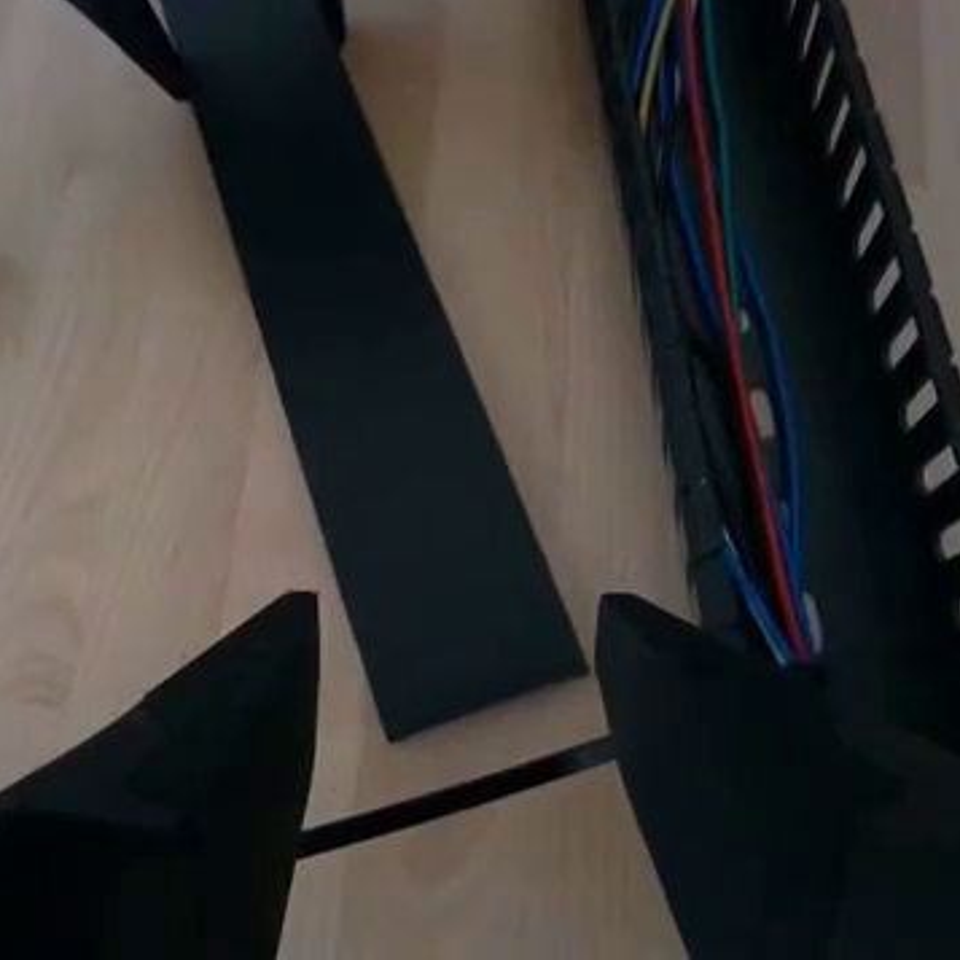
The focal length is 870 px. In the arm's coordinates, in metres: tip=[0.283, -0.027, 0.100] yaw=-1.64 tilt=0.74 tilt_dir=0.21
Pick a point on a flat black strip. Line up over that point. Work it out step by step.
Flat black strip: at (367, 369)
Spot straight below the gripper: (541, 715)
Offset right in the picture ≈ -0.042 m
Offset up in the picture ≈ 0.093 m
Picture right, in the arm's axes = (cos(yaw), sin(yaw)) = (cos(-1.64), sin(-1.64)) = (-0.069, -0.998)
Picture up, in the arm's axes = (-sin(yaw), cos(yaw)) = (0.998, -0.069)
Move = offset right × picture right + offset up × picture up = -0.042 × (-0.069, -0.998) + 0.093 × (0.998, -0.069) = (0.096, 0.035) m
New position = tip + move = (0.283, -0.027) + (0.096, 0.035) = (0.379, 0.008) m
Length of the move = √(0.096² + 0.035²) = 0.102 m
Already lined up (within 0.02 m)? 0.102 ≥ 0.02, so no
